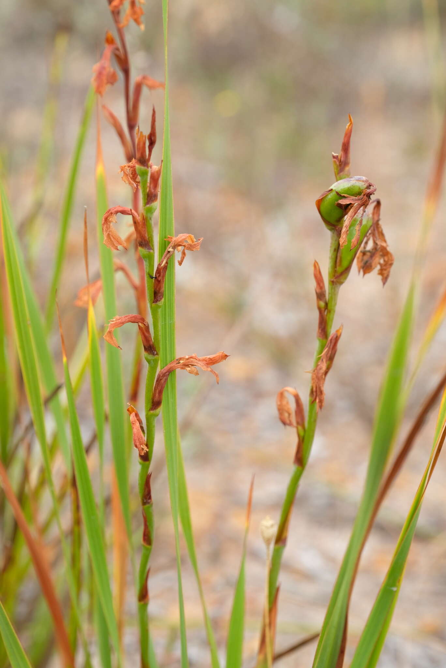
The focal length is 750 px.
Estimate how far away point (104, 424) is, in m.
0.217
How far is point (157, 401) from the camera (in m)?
0.177
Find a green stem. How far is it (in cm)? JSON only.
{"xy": [309, 431], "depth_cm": 18.6}
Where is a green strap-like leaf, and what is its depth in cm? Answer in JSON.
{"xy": [90, 517], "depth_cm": 20.2}
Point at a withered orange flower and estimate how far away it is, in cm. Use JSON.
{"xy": [376, 249], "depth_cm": 18.9}
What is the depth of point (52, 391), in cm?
24.2
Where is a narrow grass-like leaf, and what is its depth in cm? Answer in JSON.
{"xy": [67, 207], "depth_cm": 26.5}
